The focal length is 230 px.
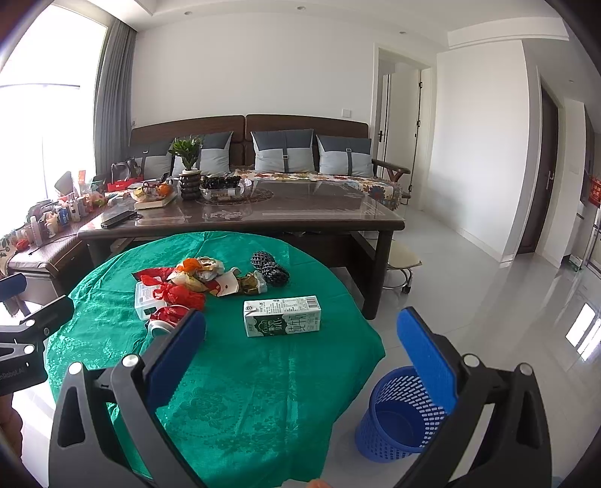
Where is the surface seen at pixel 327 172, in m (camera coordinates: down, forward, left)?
(-0.716, 2.069, -0.258)

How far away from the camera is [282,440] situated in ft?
0.640

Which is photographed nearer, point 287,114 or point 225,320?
point 225,320

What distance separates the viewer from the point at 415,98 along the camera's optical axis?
7.751ft

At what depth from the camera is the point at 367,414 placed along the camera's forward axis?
17.92 inches

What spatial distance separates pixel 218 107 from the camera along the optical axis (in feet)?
6.193

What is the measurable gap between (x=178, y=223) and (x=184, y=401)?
23.54 inches

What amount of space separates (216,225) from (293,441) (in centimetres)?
62.9

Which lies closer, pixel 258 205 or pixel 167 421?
pixel 167 421

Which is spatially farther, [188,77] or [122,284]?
[188,77]

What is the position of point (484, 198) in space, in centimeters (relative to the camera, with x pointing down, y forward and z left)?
(-50.8, 172.4, -184.3)

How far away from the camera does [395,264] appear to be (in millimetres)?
1052

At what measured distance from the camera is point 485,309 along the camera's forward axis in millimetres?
1038

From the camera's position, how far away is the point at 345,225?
30.28 inches

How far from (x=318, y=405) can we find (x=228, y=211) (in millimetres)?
703

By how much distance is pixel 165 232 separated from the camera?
66.4 centimetres

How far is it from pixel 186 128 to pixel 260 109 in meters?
0.768

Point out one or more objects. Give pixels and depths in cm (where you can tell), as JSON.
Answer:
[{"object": "white-green milk carton", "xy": [282, 316], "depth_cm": 33.6}, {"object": "blue mesh bin", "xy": [394, 414]}, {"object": "long dark coffee table", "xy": [300, 214], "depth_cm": 79.5}, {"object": "stool", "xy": [402, 262], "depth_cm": 106.6}]
